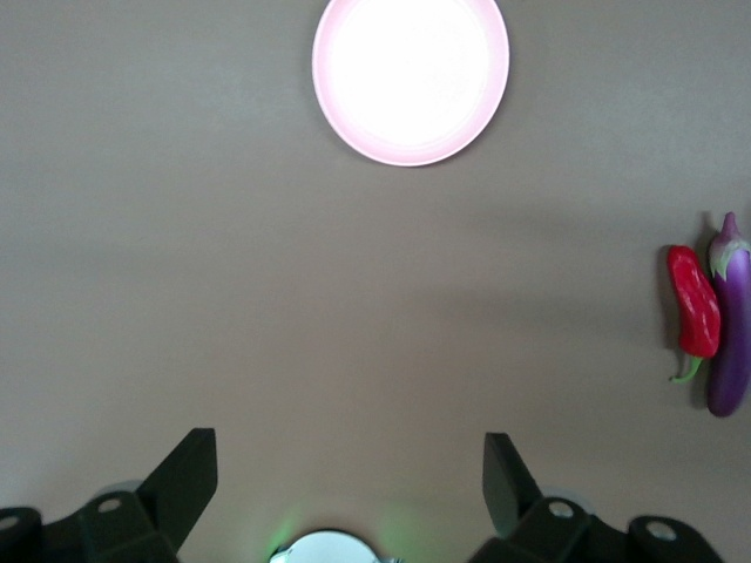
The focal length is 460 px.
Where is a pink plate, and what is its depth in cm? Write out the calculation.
Location: (411, 73)
Edge pixels: (315, 83), (506, 83)
Size in the image = 506 - 315 = 191 px
True size ≈ 19.7 cm
Distance = focal length * true size / size in the image = 460 * 19.7 / 191 = 47.4 cm
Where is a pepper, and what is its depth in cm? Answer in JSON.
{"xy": [697, 299], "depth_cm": 50.4}
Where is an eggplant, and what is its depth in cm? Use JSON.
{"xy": [729, 249], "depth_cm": 49.0}
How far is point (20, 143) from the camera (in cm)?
53.2
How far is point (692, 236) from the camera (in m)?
0.52
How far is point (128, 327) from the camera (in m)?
0.59
